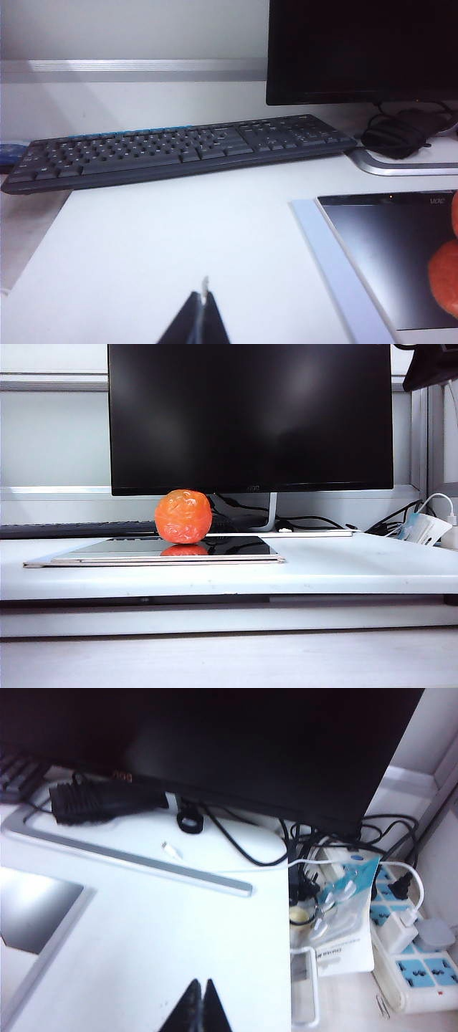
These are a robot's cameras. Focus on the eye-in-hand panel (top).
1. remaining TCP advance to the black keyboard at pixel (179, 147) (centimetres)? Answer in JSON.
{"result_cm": 32.4}
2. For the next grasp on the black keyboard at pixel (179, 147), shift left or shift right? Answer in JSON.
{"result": "left"}
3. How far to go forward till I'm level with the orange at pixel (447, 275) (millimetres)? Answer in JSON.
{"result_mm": 124}
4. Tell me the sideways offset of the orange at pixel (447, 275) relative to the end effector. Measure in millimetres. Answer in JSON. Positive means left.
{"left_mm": -177}
